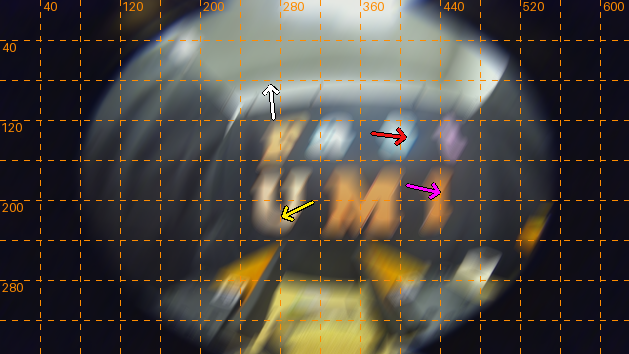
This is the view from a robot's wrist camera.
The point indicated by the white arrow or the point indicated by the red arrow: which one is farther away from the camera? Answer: The point indicated by the white arrow
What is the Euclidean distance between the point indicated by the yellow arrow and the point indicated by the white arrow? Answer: 94.5 inches
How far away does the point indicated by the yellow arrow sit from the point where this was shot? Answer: 28.6 inches
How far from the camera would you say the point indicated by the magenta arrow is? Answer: 22.3 inches
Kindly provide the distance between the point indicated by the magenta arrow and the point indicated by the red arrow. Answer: 14.3 inches
